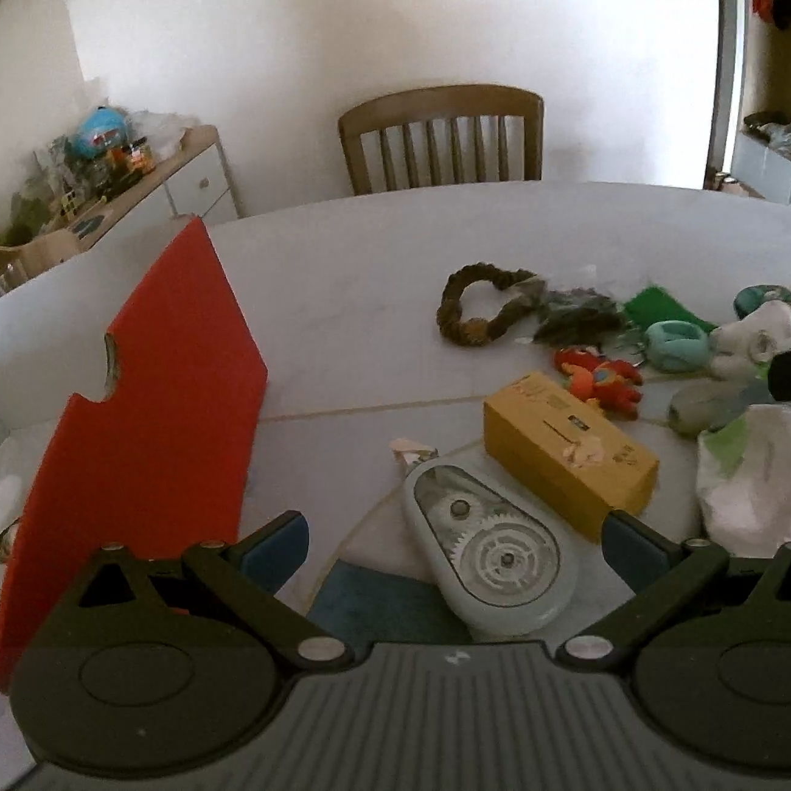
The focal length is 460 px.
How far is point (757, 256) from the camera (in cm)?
31.5
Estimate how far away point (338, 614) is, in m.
0.159
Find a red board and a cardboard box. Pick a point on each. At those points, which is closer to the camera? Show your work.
Red board: at (148, 468), depth ~ 12.8 cm
Cardboard box: at (557, 443), depth ~ 16.9 cm
Comparison: 12.8 < 16.9
Answer: red board
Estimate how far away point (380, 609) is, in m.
0.159
